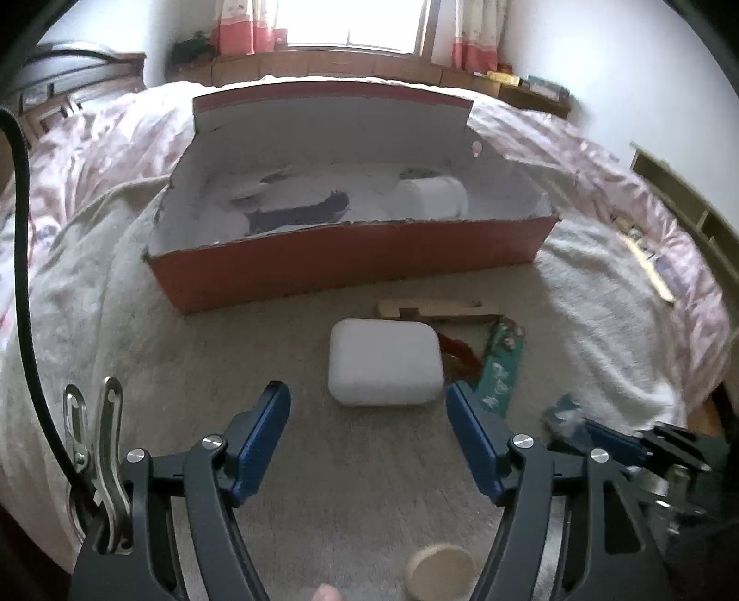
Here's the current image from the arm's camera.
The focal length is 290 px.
Is it the case that pixel (426, 347) is closer to the camera than pixel (190, 118)? (yes/no)
Answer:
yes
Compute the depth of pixel (176, 394) in camera coordinates. [centimeters]
Answer:
11.9
From where the camera stands, is pixel (342, 291) or pixel (341, 73) closer?
Answer:
pixel (342, 291)
Which one is more distant from the lens: pixel (581, 287) or pixel (192, 376)?
Answer:
pixel (581, 287)
Please estimate how far pixel (192, 376) lies from pixel (176, 394). [centimeters]
Answer:
1.4
